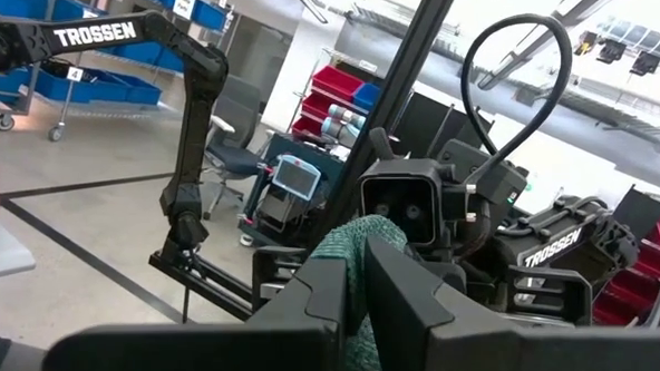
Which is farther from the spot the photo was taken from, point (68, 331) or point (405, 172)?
Point (68, 331) is further.
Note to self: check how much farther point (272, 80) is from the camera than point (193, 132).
Estimated 14.0 ft.
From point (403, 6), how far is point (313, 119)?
roughly 6.3 ft
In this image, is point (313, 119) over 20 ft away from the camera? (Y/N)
N
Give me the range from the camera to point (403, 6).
Maybe 14.5 ft.
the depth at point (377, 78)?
Roughly 14.0 ft.
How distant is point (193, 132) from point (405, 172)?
roughly 1.6 ft
